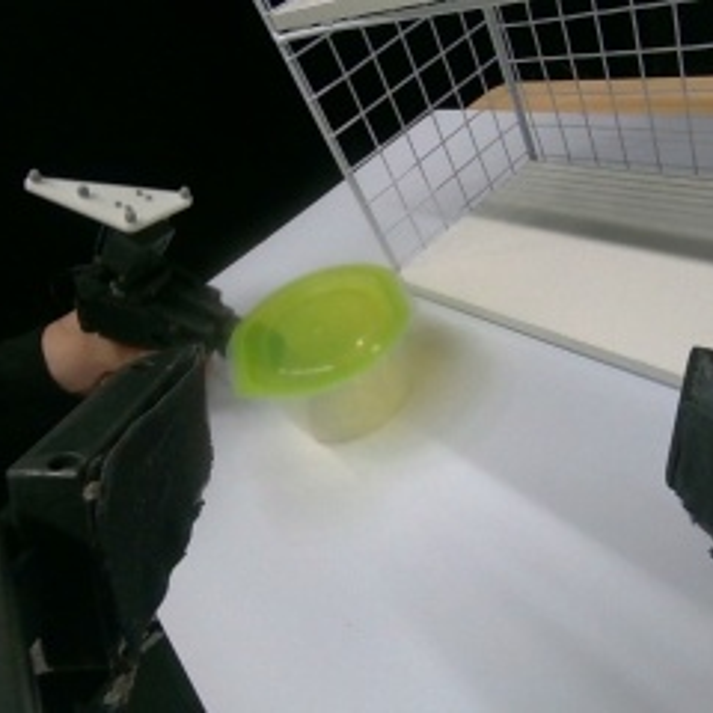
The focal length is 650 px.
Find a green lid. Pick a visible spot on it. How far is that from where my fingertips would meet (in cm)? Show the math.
Where the fingertips would meet: at (427, 393), depth ≈ 11.2 cm
Green lid: at (328, 325), depth ≈ 38.3 cm
Forward = object depth - fingertip depth = 38.3 - 11.2 = 27.1 cm
Right of the fingertips ≈ -3.7 cm
Down from the fingertips ≈ -2.5 cm
Total distance = √(forward² + right² + down²) = √(27.1² + (-3.7)² + (-2.5)²) = 27.5 cm
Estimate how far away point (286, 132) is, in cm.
128.7
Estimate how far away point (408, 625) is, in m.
0.28
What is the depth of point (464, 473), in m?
0.32
